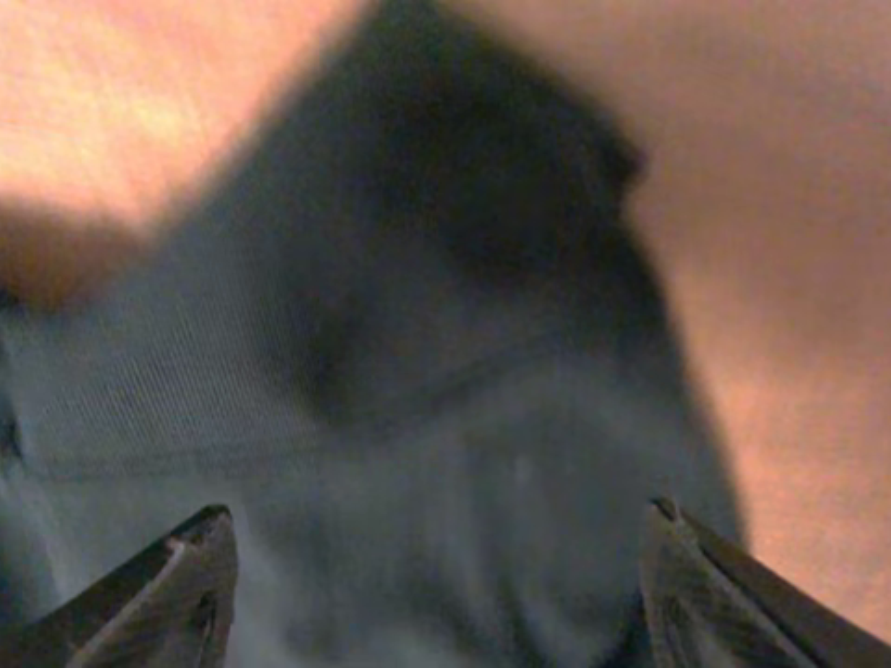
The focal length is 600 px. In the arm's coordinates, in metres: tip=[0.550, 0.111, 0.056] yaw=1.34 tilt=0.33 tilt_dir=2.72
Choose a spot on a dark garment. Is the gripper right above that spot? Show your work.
Dark garment: pixel (377, 364)
Going straight down, the gripper lands at: (419, 453)
Error right in the image ≈ -0.009 m
Error up in the image ≈ 0.021 m
Image right, in the arm's axes = (cos(yaw), sin(yaw)) = (cos(1.34), sin(1.34)) = (0.229, 0.973)
Image up, in the arm's axes = (-sin(yaw), cos(yaw)) = (-0.973, 0.229)
Move = error right · image right + error up · image up = -0.009 · (0.229, 0.973) + 0.021 · (-0.973, 0.229) = (-0.022, -0.004) m
Target = tip + move = (0.550, 0.111) + (-0.022, -0.004) = (0.528, 0.107) m
Distance to move = √((-0.022)² + (-0.004)²) = 0.022 m
Lined up (within 0.02 m)? 0.022 ≥ 0.02, so no
